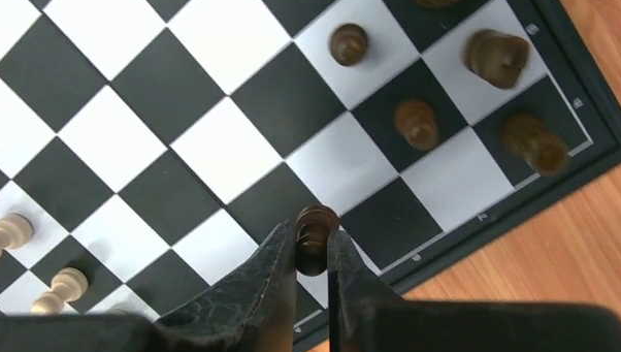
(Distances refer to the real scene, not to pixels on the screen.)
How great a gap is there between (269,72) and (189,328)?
12.8cm

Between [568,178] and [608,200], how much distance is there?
0.04 meters

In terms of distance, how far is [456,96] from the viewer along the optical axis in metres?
0.17

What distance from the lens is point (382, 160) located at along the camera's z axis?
0.617 feet

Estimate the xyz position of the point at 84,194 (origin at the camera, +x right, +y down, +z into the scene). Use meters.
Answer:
(-0.105, 0.009, 0.209)

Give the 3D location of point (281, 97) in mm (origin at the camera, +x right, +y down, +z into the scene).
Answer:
(-12, -32, 183)

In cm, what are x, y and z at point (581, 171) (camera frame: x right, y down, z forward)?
(11.3, -0.2, 17.9)

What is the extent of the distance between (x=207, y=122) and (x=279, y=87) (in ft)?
0.11

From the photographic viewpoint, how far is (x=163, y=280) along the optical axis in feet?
0.73

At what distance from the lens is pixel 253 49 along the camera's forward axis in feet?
0.58

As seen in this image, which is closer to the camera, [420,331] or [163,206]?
[420,331]

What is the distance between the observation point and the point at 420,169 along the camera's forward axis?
188mm

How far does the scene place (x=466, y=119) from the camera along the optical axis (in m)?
0.18

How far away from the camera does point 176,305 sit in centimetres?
22.8

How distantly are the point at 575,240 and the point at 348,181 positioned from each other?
121 millimetres

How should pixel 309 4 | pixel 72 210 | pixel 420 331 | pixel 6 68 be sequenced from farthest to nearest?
pixel 72 210, pixel 6 68, pixel 309 4, pixel 420 331

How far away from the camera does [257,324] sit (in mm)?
72

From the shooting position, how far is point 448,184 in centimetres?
18.9

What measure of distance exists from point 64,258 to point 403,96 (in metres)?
0.18

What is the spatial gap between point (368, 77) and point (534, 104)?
0.221ft

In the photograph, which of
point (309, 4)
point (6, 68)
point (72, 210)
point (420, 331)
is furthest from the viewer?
point (72, 210)
